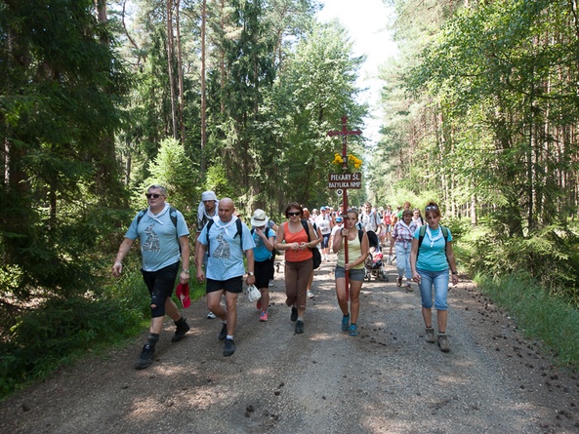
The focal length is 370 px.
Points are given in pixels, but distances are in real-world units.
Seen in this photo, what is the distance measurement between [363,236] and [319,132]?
19.8 metres

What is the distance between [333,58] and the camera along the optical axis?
2557cm

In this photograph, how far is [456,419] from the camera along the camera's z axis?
3454 millimetres

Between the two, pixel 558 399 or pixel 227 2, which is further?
pixel 227 2

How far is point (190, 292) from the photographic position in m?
8.54

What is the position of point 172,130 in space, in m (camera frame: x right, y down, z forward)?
(-7.83, -5.82, 25.22)

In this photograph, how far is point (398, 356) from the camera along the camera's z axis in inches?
196

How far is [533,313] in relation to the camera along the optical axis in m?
6.46

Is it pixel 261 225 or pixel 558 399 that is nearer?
pixel 558 399

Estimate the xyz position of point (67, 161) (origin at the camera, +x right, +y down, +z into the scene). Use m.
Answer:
(-3.25, -0.82, 5.56)

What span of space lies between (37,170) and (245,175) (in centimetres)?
1813

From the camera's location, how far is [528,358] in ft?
16.4

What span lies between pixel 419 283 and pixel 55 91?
5.87 m

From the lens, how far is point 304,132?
25.6 meters

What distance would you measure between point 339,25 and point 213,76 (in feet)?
36.5

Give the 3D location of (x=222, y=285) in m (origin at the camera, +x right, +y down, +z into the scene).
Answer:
(-0.92, 0.93, 5.13)

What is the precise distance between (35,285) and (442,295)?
18.6 feet

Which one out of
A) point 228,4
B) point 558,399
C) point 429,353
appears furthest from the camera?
point 228,4

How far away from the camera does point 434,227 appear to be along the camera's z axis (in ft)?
17.8

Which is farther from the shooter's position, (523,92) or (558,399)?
(523,92)

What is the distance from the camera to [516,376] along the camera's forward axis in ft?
14.4

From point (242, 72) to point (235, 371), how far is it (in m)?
20.5

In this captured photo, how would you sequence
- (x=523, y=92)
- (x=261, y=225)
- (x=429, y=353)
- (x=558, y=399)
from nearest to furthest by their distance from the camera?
(x=558, y=399)
(x=429, y=353)
(x=261, y=225)
(x=523, y=92)
